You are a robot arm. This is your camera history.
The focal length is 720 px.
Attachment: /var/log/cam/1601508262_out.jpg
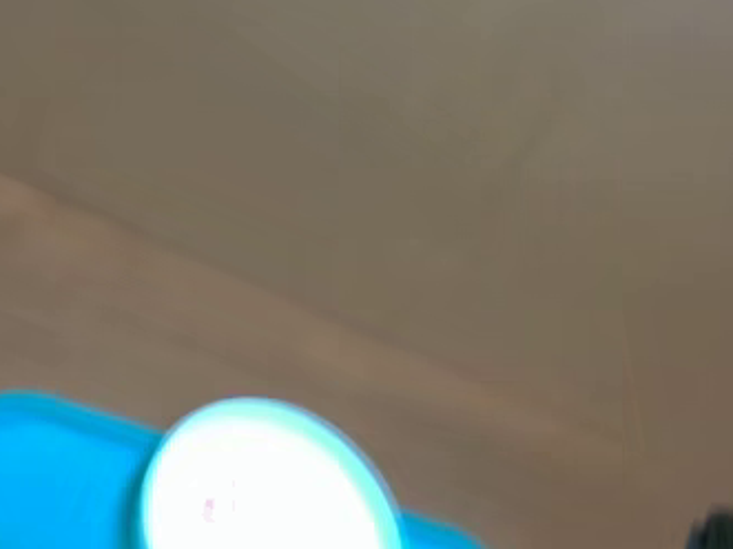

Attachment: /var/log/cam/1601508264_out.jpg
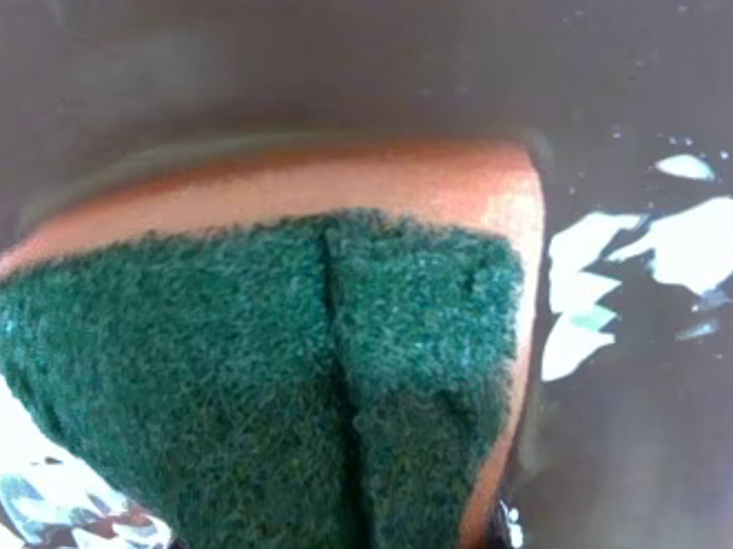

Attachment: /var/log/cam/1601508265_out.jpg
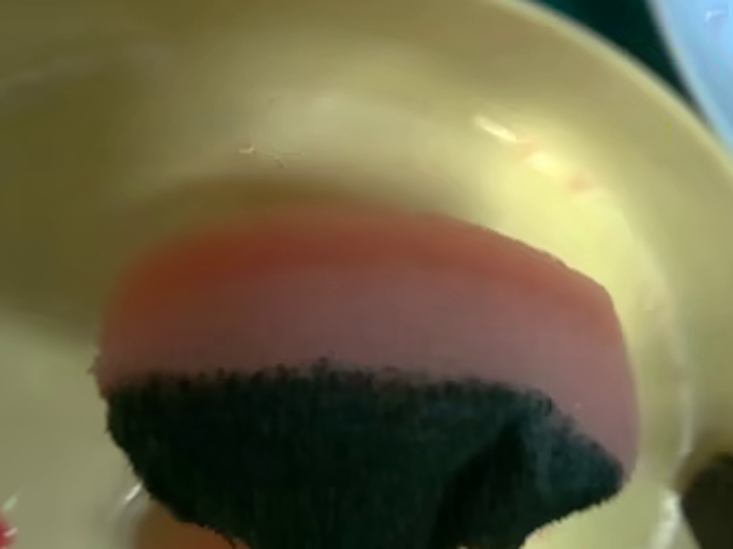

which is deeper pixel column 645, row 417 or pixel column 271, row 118 I think pixel column 645, row 417.
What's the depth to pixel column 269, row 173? I'd estimate 3.7 inches.
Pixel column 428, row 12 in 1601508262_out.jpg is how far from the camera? Somewhere near 22.7 inches.
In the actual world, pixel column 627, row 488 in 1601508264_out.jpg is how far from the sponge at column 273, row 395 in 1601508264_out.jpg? About 2.3 inches apart.
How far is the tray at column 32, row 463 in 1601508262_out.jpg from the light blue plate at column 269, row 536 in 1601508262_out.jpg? About 6.1 inches, straight-line.
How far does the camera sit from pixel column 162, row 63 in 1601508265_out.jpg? The depth is 3.4 inches.
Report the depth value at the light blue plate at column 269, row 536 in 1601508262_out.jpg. The camera is 18.2 inches from the light blue plate at column 269, row 536 in 1601508262_out.jpg.
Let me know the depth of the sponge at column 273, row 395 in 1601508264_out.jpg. I'd estimate 2.5 inches.
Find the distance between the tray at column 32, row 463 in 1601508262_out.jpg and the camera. I'd say 16.4 inches.
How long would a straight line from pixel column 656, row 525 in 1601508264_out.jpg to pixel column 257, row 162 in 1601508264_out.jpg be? Looks like 2.9 inches.
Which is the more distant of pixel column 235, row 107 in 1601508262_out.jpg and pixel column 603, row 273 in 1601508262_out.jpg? Pixel column 603, row 273 in 1601508262_out.jpg lies farther out.
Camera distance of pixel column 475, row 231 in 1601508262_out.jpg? Approximately 27.5 inches.
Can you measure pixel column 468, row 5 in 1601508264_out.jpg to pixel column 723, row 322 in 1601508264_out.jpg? About 2.0 inches.
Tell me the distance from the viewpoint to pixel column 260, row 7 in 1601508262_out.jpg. 22.1 inches or so.
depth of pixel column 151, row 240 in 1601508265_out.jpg About 3.7 inches from the camera.
